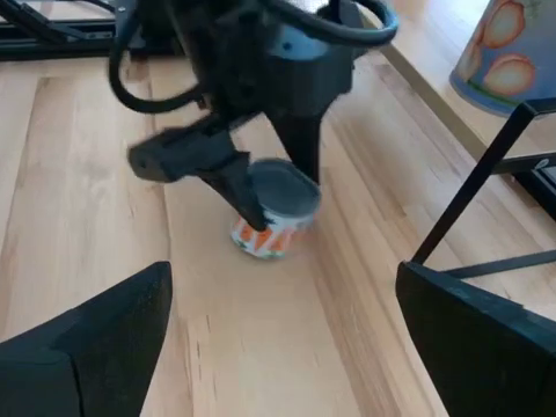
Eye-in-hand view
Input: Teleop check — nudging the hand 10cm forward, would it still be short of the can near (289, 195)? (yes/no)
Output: yes
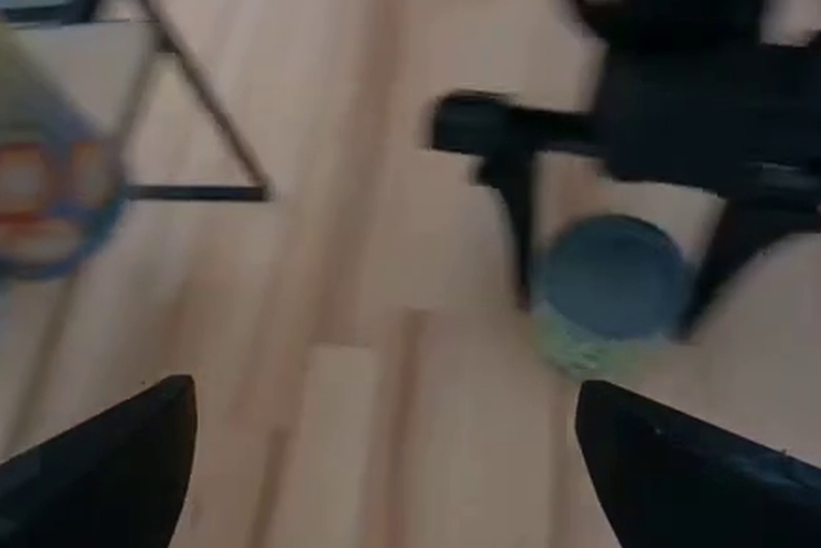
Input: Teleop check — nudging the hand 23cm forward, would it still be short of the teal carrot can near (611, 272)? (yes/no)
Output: no
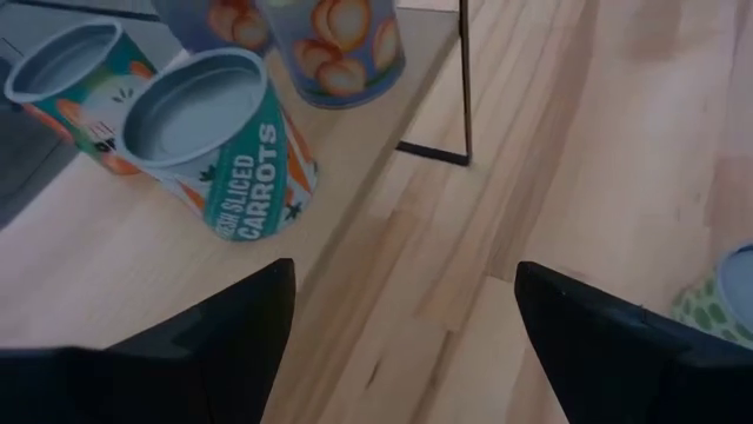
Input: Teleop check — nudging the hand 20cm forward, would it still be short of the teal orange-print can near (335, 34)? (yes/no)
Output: no
